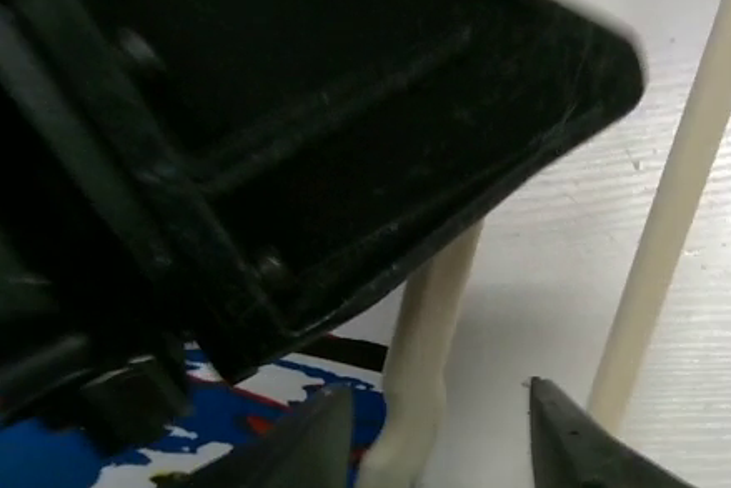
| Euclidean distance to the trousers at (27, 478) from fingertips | 7.4 inches |
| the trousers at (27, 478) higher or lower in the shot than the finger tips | lower |
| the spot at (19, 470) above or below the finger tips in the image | below |
